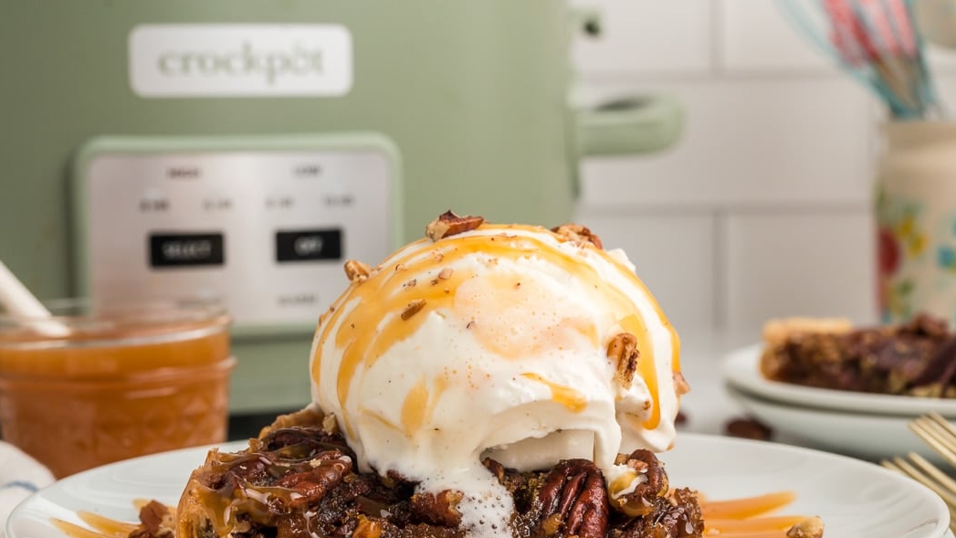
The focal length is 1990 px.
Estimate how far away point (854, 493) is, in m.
0.470
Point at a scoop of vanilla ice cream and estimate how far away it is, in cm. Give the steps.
Position in the image: (498, 376)
Opposite edges: (314, 389), (676, 363)
Size in the image = √((676 - 314)² + (389 - 363)²) = 363 px
True size ≈ 8.0 cm
Depth = focal length · true size / size in the image = 1990 · 8.0 / 363 = 43.9 cm
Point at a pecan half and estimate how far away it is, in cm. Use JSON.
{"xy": [574, 508], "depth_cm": 42.8}
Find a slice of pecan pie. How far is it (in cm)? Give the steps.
Position in the image: (413, 531)
Opposite edges: (180, 517), (701, 531)
Size in the image = √((701 - 180)² + (531 - 517)²) = 521 px
True size ≈ 11.1 cm
Depth = focal length · true size / size in the image = 1990 · 11.1 / 521 = 42.4 cm
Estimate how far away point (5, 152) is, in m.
0.594
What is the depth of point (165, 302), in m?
0.605
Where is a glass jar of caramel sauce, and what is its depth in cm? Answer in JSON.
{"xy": [110, 380], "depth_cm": 57.3}
